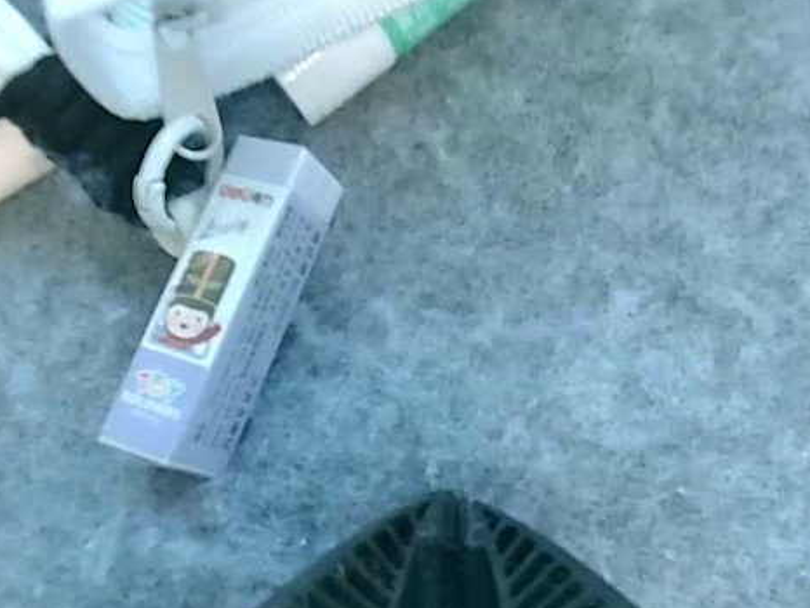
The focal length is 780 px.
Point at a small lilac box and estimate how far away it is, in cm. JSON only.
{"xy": [223, 306], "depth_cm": 13.3}
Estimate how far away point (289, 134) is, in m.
0.16
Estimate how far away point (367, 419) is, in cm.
14.2
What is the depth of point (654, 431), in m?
0.14
